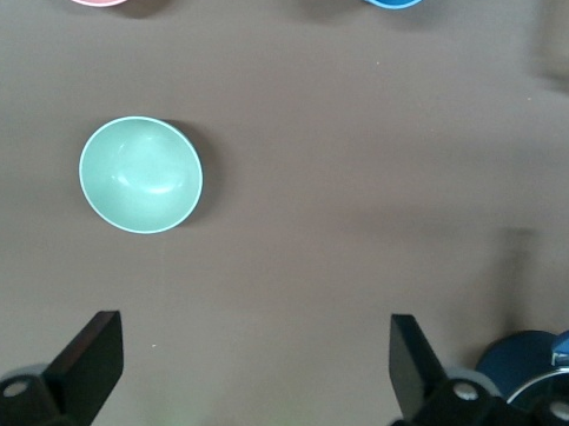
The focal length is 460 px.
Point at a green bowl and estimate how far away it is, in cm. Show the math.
Position in the image: (139, 168)
Endpoints: (97, 131), (184, 218)
Size in the image = √((184 - 97)² + (218 - 131)²) = 123 px
Physical size ≈ 13.8 cm
Depth = focal length · physical size / size in the image = 460 · 13.8 / 123 = 51.6 cm
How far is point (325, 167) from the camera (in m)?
0.563
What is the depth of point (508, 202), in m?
0.583
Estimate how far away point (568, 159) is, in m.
0.570
